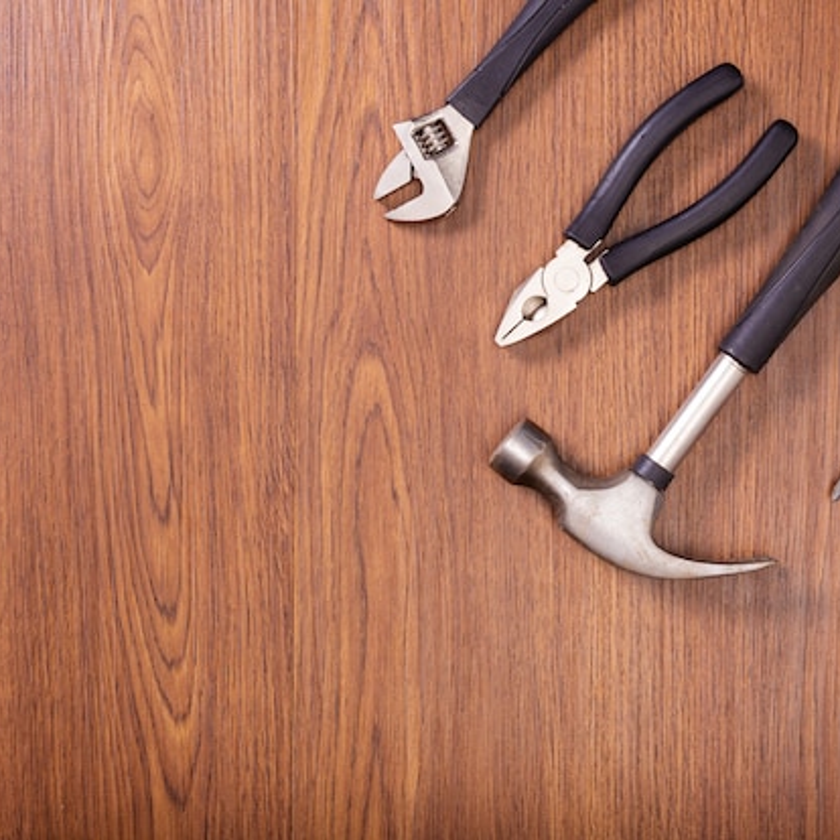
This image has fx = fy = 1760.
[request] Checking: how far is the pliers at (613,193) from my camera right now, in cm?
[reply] approximately 82.2 cm
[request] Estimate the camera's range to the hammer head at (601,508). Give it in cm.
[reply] approximately 82.5 cm
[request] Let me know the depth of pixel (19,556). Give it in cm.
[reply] approximately 85.2 cm
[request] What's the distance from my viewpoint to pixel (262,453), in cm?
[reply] approximately 85.1 cm
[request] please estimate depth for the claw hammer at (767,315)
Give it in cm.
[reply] approximately 82.3 cm
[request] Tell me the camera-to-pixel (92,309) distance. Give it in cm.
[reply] approximately 84.9 cm
